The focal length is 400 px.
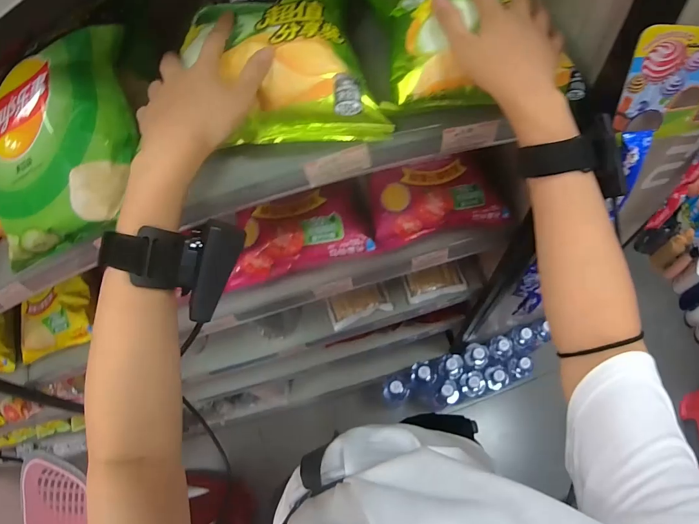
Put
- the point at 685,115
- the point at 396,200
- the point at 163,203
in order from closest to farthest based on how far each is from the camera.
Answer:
the point at 163,203 → the point at 685,115 → the point at 396,200

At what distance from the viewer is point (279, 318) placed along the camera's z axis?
2.468 feet

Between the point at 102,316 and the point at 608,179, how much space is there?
364 mm

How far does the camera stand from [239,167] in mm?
341

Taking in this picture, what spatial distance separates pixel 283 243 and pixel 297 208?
0.159 ft

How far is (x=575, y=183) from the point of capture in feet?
0.816

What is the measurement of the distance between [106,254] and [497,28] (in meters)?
0.317

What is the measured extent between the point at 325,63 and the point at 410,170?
0.867 ft

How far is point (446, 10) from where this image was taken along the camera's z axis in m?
0.270

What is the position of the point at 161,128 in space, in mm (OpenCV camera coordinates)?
(-130, -90, 238)

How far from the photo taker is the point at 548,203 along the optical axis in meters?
0.263

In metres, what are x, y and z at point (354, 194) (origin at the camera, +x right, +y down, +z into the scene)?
(0.006, -0.097, 0.568)

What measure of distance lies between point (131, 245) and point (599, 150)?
32.7 cm

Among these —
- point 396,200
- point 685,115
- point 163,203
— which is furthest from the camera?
point 396,200

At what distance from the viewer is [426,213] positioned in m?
0.526

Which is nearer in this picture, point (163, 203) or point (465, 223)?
point (163, 203)

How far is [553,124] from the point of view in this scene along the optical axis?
0.247m

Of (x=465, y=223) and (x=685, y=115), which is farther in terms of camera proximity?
(x=465, y=223)

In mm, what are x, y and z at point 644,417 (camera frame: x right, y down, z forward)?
(175, 93, 177)

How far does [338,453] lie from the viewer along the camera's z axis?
0.393 m

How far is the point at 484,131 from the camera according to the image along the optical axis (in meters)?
0.341

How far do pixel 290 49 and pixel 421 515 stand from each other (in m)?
0.355
